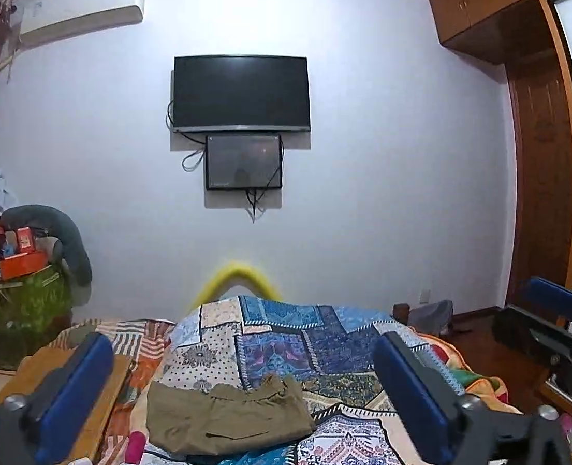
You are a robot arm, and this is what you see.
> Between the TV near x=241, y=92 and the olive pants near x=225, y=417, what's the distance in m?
1.50 m
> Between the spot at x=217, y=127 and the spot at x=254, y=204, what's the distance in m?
0.46 m
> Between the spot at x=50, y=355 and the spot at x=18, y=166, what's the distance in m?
1.37 m
